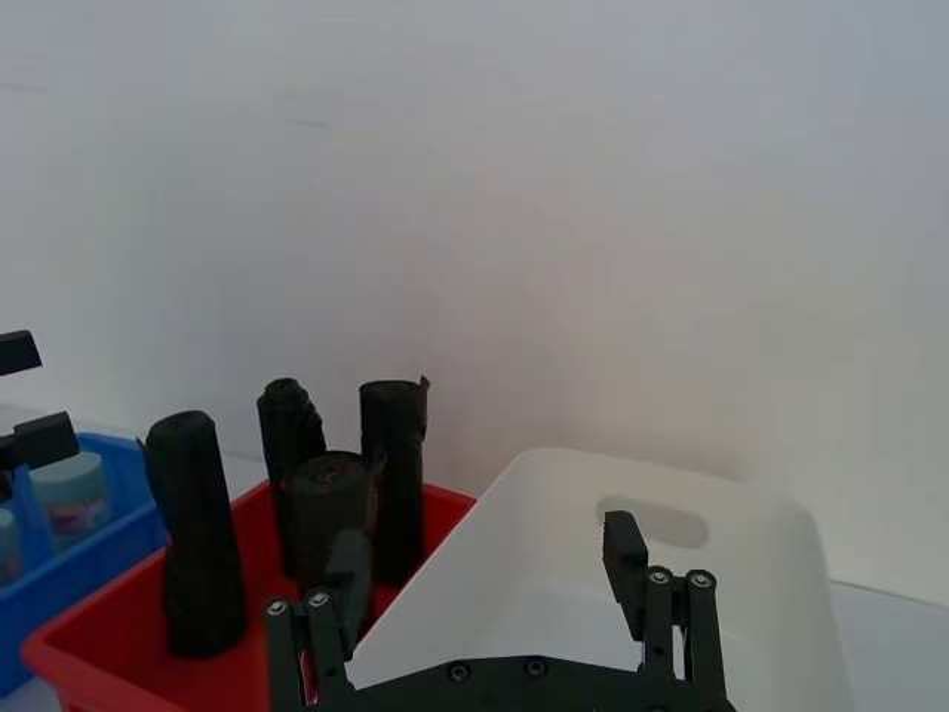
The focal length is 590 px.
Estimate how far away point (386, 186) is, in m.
0.501
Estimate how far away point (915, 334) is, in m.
0.394
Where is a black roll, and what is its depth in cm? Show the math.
Position in the image: (205, 614)
Endpoints: (178, 414), (211, 657)
Span in pixels = √((211 − 178)² + (657 − 414)²) = 245 px
True span ≈ 16.3 cm
Distance = focal length × true span / span in pixels = 590 × 16.3 / 245 = 39.3 cm
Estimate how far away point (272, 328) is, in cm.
59.3
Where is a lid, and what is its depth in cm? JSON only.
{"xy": [74, 478], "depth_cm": 45.3}
